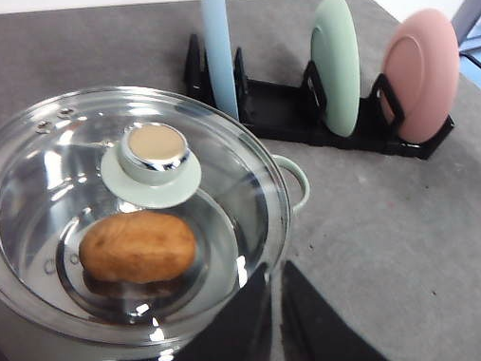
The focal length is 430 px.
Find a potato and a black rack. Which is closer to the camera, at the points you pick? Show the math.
Potato: pixel (143, 246), depth ≈ 35.7 cm
Black rack: pixel (276, 111), depth ≈ 67.9 cm
Comparison: 35.7 < 67.9
Answer: potato
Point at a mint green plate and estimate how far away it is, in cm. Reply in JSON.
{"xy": [333, 35], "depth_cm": 52.8}
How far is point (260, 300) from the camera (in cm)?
10.1
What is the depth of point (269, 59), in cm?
78.6
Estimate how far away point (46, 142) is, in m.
0.358
